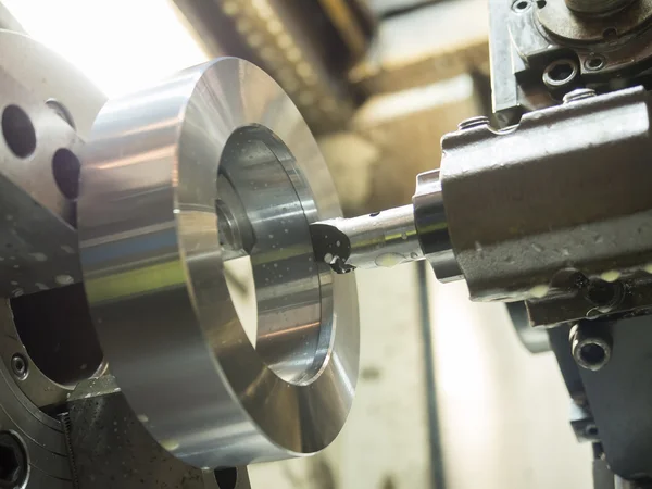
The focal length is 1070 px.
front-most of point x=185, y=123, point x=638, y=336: point x=185, y=123
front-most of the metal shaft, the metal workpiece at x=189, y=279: metal workpiece
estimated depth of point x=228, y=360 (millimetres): 496
